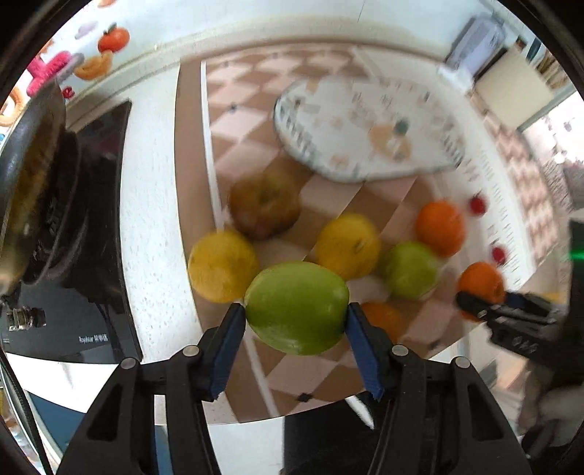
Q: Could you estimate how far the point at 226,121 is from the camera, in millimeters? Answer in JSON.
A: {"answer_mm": 245}
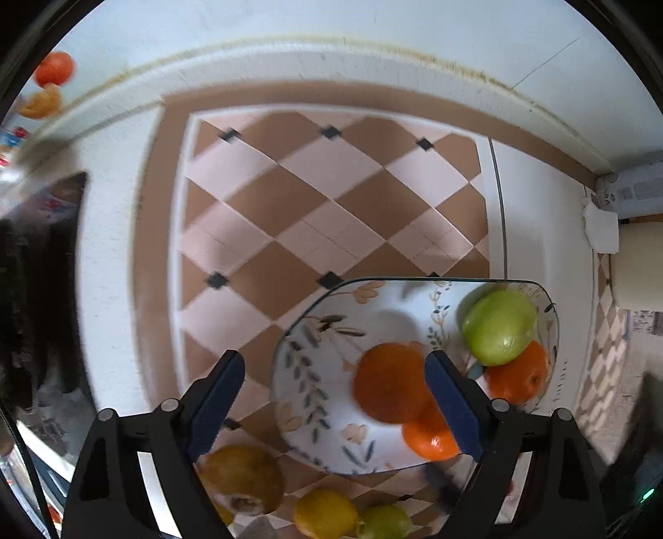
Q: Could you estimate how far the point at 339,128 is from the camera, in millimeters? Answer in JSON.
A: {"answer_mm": 184}
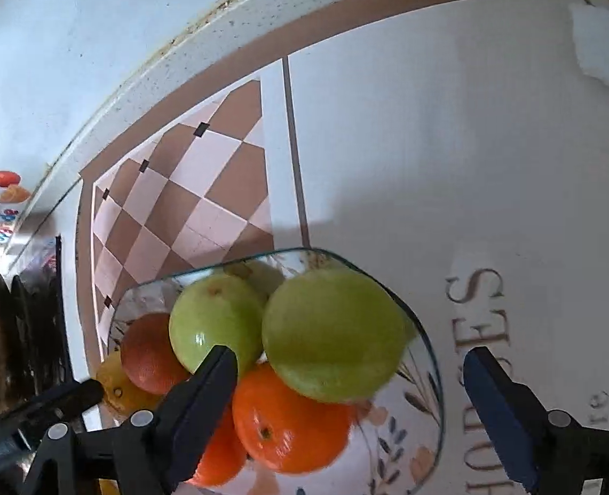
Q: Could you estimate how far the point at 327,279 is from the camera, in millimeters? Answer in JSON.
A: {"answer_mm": 128}
